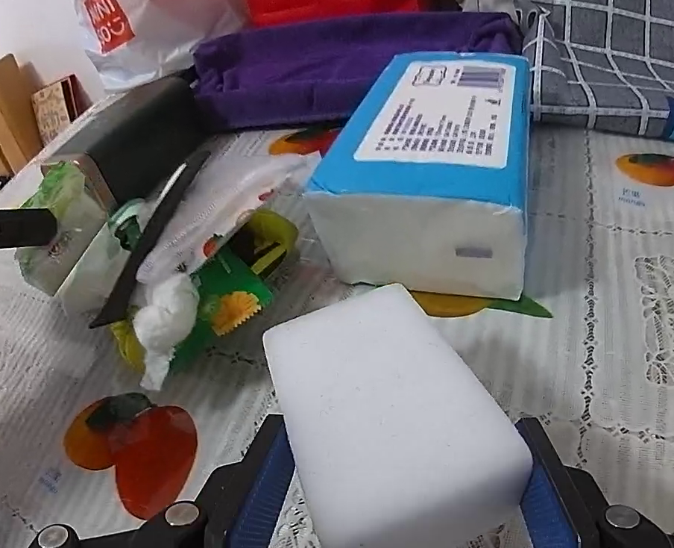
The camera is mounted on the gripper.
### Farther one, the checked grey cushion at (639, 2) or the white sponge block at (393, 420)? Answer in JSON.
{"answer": "checked grey cushion"}

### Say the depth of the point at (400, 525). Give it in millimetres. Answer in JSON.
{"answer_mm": 85}

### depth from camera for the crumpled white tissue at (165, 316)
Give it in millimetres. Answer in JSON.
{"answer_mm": 172}

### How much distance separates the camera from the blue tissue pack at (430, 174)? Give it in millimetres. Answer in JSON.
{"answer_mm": 175}

